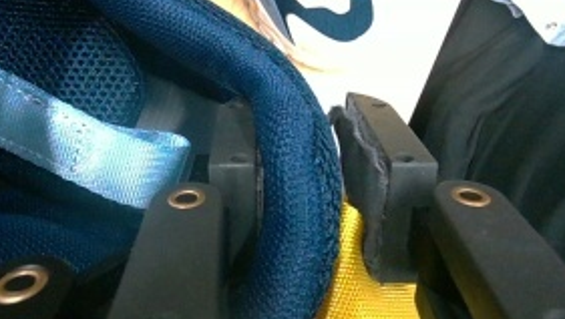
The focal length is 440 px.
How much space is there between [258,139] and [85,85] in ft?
0.225

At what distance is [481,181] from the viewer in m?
0.387

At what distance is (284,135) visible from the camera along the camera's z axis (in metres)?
0.090

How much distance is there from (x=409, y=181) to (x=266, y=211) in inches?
1.12

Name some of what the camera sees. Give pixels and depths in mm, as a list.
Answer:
- navy sneaker (53,103): 126 mm

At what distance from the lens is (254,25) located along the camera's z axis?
0.365 m

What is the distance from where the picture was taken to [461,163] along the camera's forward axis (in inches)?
15.76

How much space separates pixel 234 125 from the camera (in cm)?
9.9

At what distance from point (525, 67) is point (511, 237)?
1.337 feet

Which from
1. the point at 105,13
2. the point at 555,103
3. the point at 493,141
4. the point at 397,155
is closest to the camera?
the point at 397,155

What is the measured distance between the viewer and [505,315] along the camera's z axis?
5.4 centimetres

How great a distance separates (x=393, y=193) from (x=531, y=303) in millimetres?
33

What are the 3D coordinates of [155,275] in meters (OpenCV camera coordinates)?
(-0.018, 0.016, 0.061)

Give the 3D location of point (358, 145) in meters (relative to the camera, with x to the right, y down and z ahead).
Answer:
(0.017, -0.003, 0.099)

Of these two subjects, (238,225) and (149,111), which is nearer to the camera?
(238,225)

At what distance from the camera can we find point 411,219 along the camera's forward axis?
0.087 meters

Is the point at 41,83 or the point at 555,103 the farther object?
the point at 555,103

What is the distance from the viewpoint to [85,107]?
136 mm
